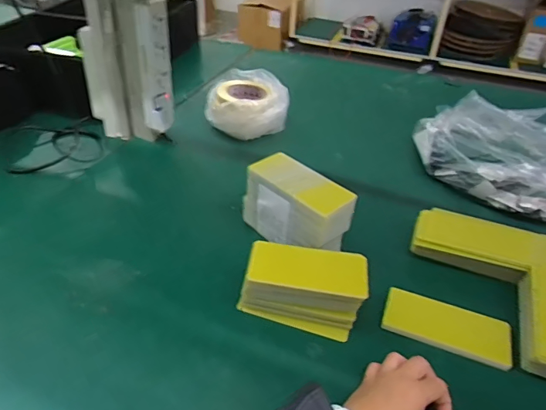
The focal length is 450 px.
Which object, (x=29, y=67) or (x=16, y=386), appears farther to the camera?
(x=29, y=67)

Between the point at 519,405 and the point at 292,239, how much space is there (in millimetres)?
314

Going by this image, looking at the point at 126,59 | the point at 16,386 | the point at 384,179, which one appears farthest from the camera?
the point at 384,179

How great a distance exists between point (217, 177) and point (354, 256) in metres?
0.331

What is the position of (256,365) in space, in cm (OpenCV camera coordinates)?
(-1.9, 18.0, 50.3)

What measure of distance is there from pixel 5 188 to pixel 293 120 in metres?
0.602

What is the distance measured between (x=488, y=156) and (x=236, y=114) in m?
0.454

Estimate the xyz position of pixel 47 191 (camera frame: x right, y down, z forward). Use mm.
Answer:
(-375, -22, 731)

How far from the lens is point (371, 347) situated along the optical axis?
0.529 metres

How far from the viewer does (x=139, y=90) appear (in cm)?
78.8

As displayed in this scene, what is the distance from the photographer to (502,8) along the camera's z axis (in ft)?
7.583

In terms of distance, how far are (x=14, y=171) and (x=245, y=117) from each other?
16.96 inches

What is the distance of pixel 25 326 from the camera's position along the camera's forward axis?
53.0 cm

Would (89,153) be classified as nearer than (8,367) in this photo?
No

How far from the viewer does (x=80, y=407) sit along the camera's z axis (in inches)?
18.06

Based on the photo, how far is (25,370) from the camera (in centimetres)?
49.0

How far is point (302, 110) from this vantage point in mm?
1049

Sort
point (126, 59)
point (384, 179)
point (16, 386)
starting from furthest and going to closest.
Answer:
point (384, 179) > point (126, 59) > point (16, 386)

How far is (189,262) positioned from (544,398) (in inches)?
17.28

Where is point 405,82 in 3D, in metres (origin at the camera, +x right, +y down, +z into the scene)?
(0.334, -0.312, 1.178)

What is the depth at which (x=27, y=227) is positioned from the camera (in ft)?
2.195

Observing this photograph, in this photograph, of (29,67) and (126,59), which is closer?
(126,59)

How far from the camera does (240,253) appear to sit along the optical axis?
0.635 metres
